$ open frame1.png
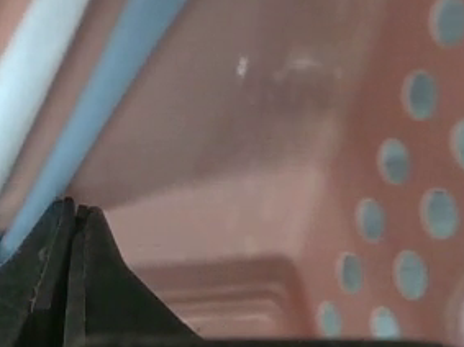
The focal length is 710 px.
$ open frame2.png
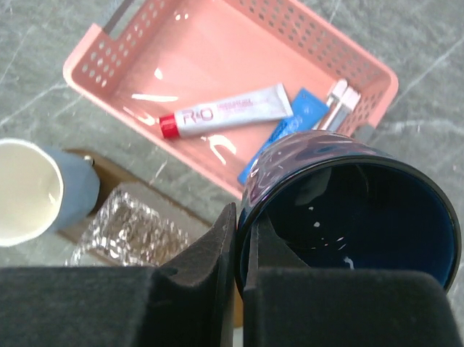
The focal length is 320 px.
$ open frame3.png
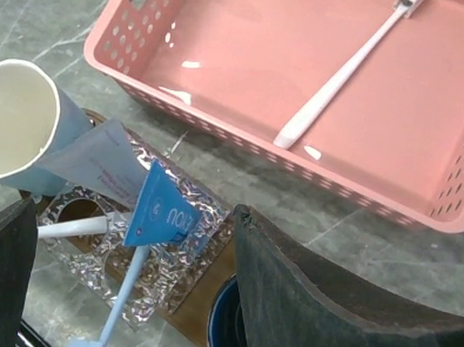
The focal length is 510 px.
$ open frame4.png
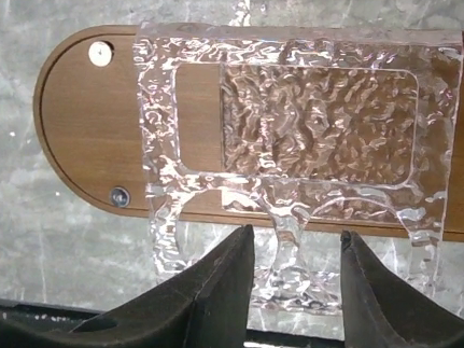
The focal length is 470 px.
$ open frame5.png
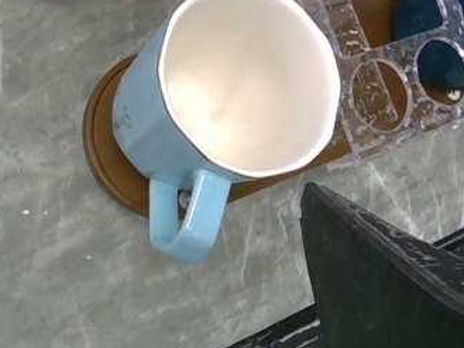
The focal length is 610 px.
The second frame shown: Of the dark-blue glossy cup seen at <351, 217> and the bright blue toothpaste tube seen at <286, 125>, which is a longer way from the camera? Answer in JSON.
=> {"answer": "bright blue toothpaste tube"}
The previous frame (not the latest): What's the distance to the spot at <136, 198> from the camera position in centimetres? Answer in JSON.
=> {"answer_cm": 26.8}
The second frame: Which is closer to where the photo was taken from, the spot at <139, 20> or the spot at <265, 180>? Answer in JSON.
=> {"answer": "spot at <265, 180>"}
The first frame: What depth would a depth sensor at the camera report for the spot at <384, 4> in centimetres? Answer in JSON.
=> {"answer_cm": 14.3}
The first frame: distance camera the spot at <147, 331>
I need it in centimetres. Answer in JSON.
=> {"answer_cm": 8.2}
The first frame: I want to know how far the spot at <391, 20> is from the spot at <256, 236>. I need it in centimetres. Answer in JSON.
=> {"answer_cm": 6.0}
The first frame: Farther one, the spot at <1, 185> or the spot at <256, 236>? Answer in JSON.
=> {"answer": "spot at <256, 236>"}
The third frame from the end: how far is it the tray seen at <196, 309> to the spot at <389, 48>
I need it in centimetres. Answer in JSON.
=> {"answer_cm": 27.0}
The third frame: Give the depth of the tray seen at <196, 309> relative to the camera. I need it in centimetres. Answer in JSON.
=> {"answer_cm": 34.0}
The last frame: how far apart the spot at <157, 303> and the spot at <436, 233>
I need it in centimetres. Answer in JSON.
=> {"answer_cm": 21.5}
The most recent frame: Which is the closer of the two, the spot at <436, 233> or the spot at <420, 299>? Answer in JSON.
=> {"answer": "spot at <420, 299>"}
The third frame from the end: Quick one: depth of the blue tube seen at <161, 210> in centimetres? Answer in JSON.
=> {"answer_cm": 27.3}
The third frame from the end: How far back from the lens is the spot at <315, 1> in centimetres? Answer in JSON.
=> {"answer_cm": 46.1}
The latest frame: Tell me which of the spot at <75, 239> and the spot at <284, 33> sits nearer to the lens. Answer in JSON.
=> {"answer": "spot at <284, 33>"}
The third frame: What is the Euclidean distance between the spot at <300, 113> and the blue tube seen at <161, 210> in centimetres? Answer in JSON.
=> {"answer_cm": 20.0}
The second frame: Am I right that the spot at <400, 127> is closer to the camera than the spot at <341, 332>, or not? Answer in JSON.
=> {"answer": false}
